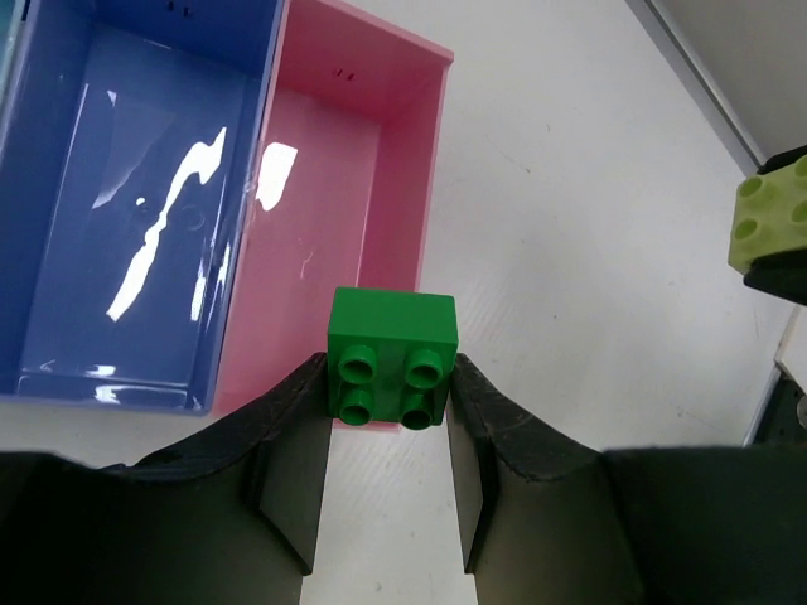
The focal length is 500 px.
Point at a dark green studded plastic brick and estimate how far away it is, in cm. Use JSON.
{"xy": [394, 340], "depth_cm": 11.7}
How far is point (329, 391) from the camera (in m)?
0.129
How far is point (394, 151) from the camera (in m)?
0.255
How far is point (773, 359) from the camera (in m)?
0.450
